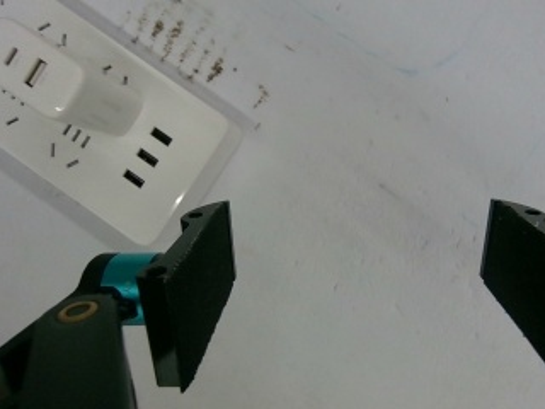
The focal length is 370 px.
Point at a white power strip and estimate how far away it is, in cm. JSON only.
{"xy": [68, 101], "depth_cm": 15.3}
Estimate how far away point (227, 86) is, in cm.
22.9
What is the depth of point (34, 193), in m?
0.235
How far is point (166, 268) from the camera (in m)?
0.069
